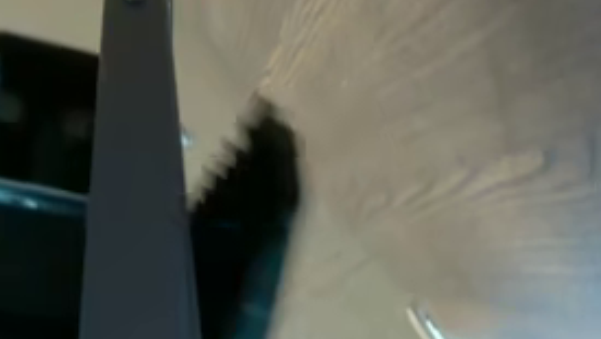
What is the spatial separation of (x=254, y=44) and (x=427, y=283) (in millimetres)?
289

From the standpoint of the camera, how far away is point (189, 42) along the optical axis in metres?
0.85

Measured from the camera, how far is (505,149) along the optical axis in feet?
1.37

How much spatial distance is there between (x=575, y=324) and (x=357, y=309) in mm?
387

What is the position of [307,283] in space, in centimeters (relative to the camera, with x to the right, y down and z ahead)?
(0.4, 13.5, 85.6)

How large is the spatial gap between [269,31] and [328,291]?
356 mm

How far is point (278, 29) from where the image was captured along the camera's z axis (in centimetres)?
60.6

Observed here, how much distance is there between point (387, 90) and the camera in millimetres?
496

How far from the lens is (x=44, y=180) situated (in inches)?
6.72

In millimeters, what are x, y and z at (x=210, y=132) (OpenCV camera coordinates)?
(-108, -44, 840)

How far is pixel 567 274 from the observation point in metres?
0.46

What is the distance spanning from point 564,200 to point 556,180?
1.4 centimetres

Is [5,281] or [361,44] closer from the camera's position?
[5,281]

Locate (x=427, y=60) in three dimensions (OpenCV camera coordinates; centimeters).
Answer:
(6.8, -6.1, 42.4)

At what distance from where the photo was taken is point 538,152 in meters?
0.39

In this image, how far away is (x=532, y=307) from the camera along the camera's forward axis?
54.1 centimetres

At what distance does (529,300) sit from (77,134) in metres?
0.43

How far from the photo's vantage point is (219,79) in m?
0.85

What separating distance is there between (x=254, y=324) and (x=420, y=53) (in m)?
0.34
